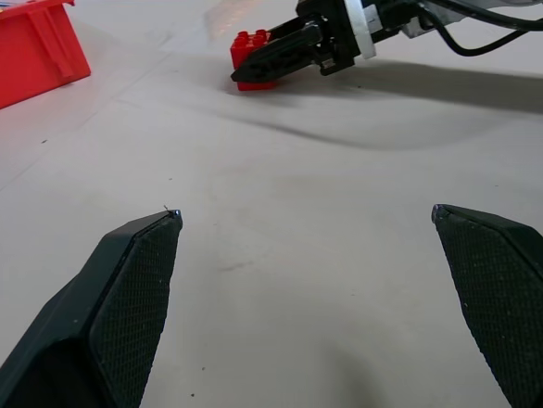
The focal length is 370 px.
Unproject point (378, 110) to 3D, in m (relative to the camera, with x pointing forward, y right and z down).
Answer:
(0.274, 0.081, -0.070)

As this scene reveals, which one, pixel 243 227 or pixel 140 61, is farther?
pixel 140 61

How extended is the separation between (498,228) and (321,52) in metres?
0.232

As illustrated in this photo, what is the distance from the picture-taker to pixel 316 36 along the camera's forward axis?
26.0 cm

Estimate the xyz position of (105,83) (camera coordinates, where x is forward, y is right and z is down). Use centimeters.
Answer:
(37.2, -17.0, -12.3)

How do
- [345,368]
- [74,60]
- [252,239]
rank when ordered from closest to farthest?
1. [345,368]
2. [252,239]
3. [74,60]

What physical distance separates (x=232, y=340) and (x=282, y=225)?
7.0 cm

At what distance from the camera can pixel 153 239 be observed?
0.270 feet

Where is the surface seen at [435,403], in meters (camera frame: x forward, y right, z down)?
(0.123, 0.056, 0.068)

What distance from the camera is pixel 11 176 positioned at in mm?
269

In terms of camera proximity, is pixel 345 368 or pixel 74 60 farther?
pixel 74 60

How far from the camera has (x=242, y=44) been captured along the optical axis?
29.0cm

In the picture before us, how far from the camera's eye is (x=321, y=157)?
0.782 feet

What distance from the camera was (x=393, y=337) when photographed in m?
0.144

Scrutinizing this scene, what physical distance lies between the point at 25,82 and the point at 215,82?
0.579 feet

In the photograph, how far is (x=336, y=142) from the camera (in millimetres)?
249

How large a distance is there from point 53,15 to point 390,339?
37.2cm

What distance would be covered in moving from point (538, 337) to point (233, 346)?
11.1 cm

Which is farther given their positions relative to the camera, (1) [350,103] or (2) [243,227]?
(1) [350,103]

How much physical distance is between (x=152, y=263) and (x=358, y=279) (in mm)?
111

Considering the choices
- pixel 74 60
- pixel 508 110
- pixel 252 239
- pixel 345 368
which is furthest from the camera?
pixel 74 60

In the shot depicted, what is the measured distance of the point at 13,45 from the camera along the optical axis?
0.317 meters

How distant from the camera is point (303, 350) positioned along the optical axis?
0.478 ft
